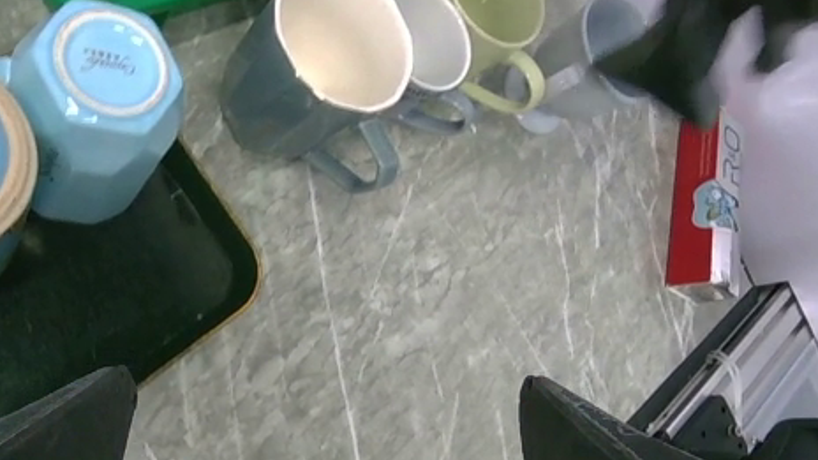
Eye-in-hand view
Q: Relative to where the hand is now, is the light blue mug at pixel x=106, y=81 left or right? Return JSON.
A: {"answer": "left"}
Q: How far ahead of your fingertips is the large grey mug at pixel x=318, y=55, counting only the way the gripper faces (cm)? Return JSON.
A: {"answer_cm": 25.5}
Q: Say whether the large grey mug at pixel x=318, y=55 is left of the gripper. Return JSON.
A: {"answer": true}
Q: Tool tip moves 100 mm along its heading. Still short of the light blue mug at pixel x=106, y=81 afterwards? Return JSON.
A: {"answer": true}
